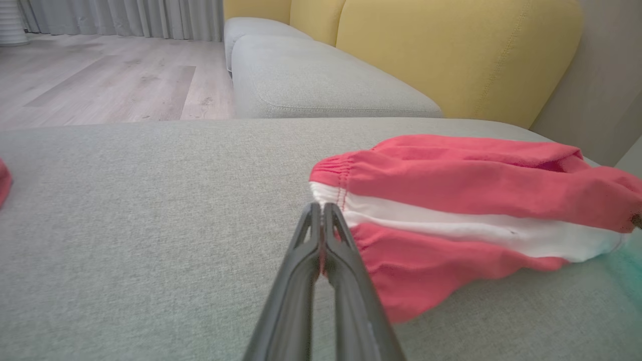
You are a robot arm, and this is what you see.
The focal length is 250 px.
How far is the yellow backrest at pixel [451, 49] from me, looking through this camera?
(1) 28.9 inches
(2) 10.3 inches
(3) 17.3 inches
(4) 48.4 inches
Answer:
(1)
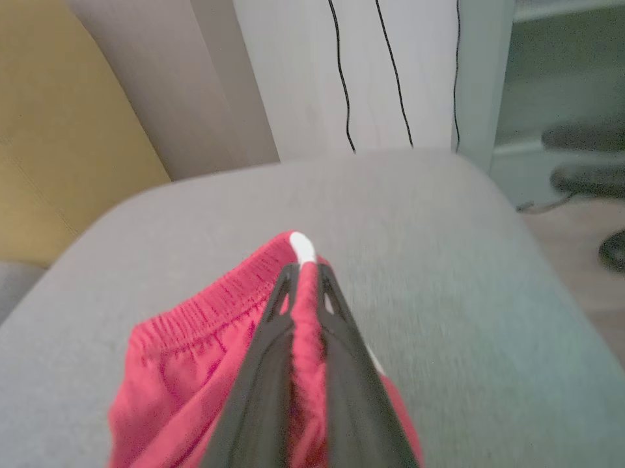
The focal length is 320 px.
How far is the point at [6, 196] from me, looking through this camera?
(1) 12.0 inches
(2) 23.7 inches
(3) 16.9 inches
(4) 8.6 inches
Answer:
(3)
